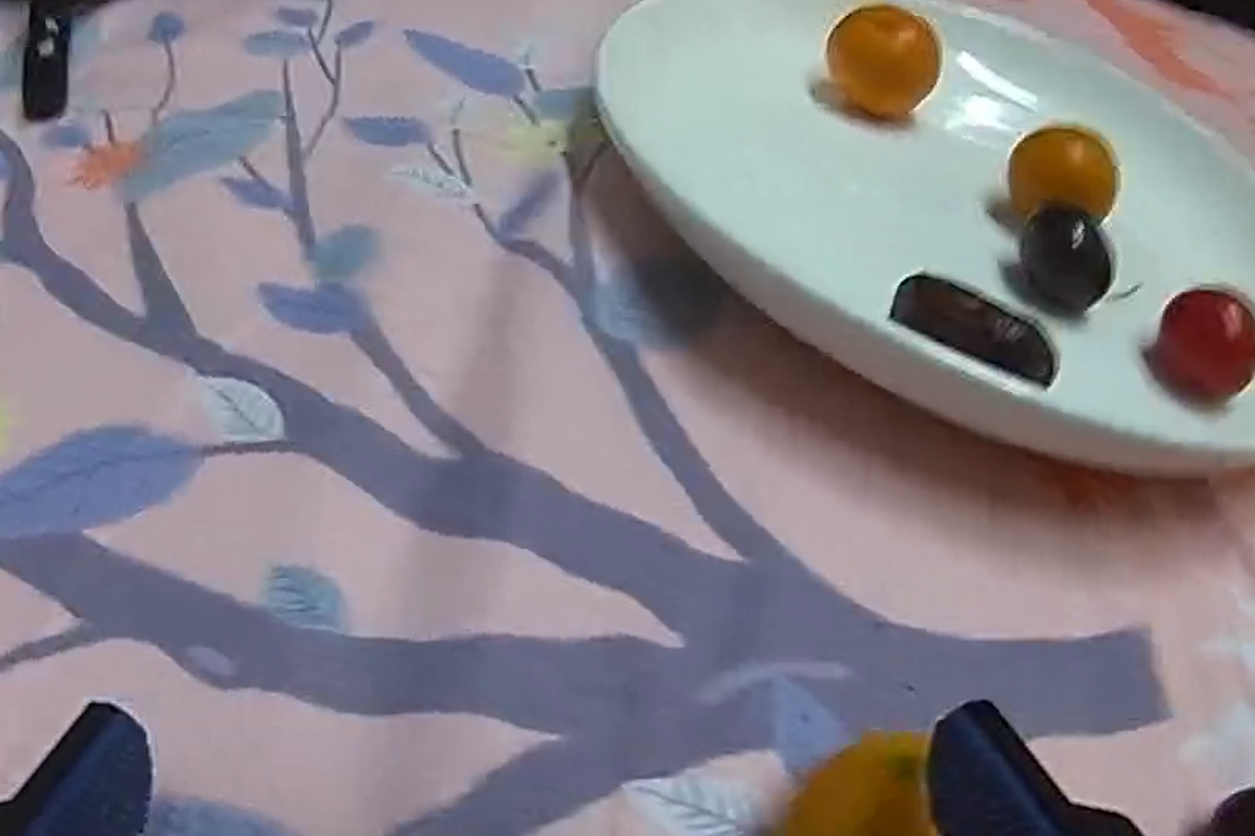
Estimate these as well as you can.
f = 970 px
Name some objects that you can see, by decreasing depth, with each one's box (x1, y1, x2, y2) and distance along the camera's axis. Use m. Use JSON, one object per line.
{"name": "small orange fruit", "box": [825, 5, 941, 121], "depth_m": 0.294}
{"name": "small orange fruit", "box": [1007, 125, 1120, 220], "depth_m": 0.251}
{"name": "dark brown round fruit", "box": [1018, 202, 1114, 315], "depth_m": 0.231}

